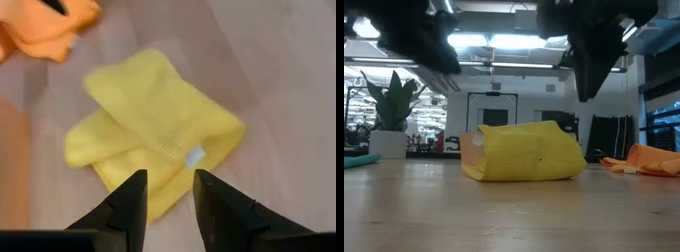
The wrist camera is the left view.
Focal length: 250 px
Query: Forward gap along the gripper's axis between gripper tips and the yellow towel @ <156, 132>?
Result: It's 10.8 cm.
